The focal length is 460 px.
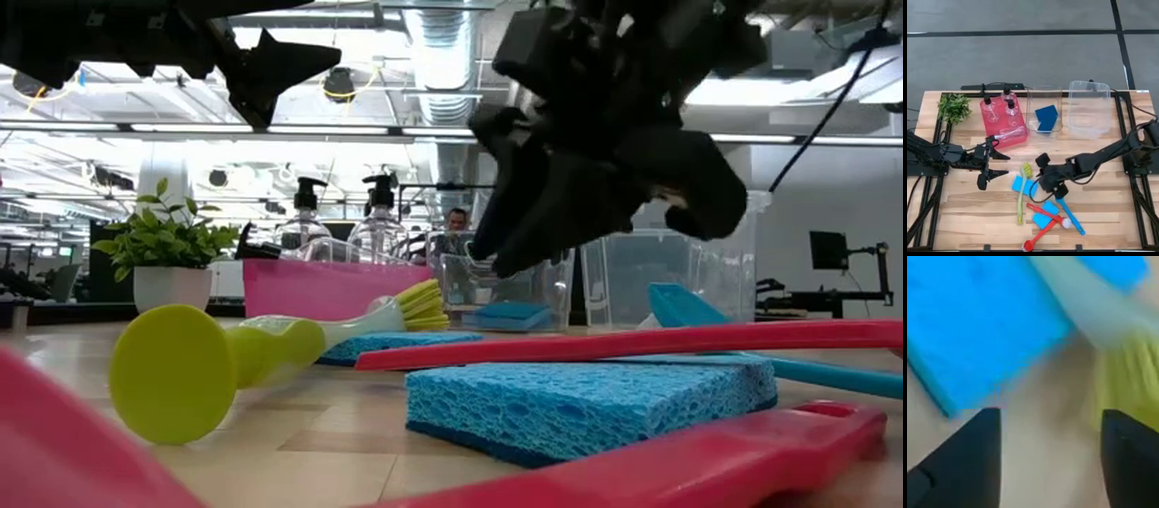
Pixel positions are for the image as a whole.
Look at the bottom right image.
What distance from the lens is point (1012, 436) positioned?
7.28 inches

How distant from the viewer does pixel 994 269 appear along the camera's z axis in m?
0.175

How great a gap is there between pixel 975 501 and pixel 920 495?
10 mm

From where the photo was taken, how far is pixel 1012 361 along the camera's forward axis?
0.172 meters

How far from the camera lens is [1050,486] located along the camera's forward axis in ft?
0.618

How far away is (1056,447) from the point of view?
0.632 ft

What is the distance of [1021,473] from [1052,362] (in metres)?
0.048

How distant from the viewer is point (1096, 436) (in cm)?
20.2

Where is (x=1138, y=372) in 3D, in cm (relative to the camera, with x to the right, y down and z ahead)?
(4.1, -0.4, 18.3)

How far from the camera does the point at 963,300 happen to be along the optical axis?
16.8 centimetres

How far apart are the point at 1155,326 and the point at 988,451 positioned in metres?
0.130

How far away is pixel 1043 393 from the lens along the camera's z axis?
7.64 inches

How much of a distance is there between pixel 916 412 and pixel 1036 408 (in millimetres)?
50

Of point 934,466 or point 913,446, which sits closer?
point 934,466

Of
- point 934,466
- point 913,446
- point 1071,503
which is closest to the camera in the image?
point 934,466

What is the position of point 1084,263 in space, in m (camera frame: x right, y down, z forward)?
(0.021, -0.050, 0.192)

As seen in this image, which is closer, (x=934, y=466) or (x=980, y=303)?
(x=934, y=466)
